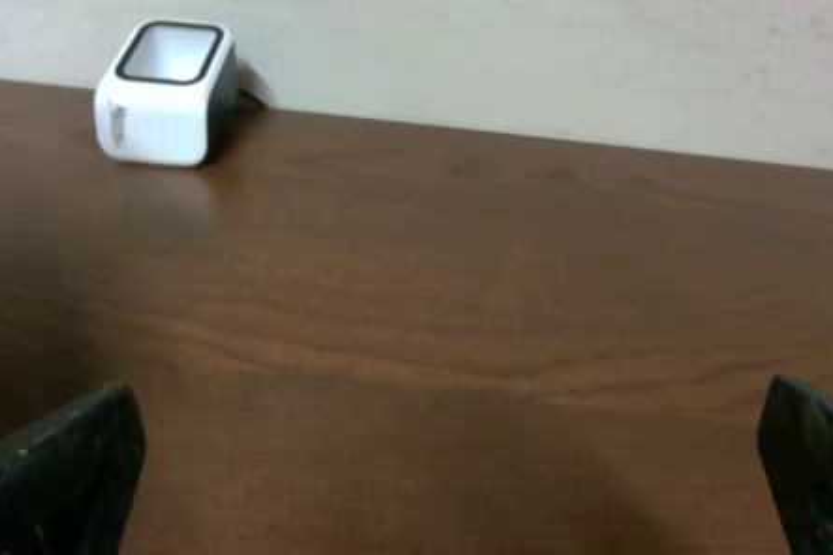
| the white scanner width, estimated (mm) | 104 |
